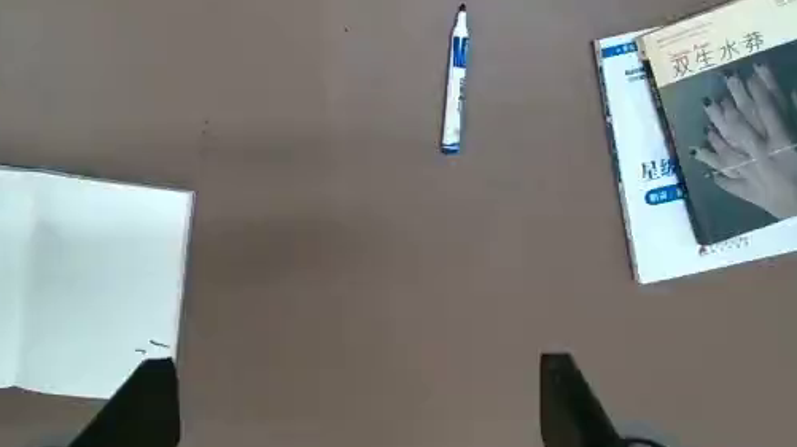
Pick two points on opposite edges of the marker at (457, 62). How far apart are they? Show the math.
True span ≈ 13.8 cm
Endpoints: (449, 153), (463, 5)
Span in the image = sqrt((463 - 449)^2 + (153 - 5)^2) = 149 px
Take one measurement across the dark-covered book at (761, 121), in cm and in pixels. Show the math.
True span ≈ 20.6 cm
Endpoints: (727, 6), (789, 214)
Span in the image = sqrt((789 - 727)^2 + (214 - 6)^2) = 217 px
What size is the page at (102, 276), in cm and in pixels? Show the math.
True span ≈ 20.7 cm
Endpoints: (90, 395), (112, 183)
Span in the image = sqrt((112 - 90)^2 + (395 - 183)^2) = 213 px
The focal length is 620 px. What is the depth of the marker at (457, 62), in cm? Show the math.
Depth = focal length * true span / span in the image = 620 * 13.8 / 149 = 57.4 cm
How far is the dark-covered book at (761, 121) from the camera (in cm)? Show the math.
Depth = focal length * true span / span in the image = 620 * 20.6 / 217 = 58.9 cm
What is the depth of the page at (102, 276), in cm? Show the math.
Depth = focal length * true span / span in the image = 620 * 20.7 / 213 = 60.3 cm
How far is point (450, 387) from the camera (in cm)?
60.6
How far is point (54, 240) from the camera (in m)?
0.57
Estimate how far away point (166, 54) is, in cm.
56.6
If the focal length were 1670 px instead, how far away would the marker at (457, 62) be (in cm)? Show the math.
Depth = focal length * true span / span in the image = 1670 * 13.8 / 149 = 154.7 cm
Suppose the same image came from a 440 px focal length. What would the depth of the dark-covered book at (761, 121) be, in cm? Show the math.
Depth = focal length * true span / span in the image = 440 * 20.6 / 217 = 41.8 cm
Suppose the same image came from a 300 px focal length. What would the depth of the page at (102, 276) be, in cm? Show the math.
Depth = focal length * true span / span in the image = 300 * 20.7 / 213 = 29.2 cm
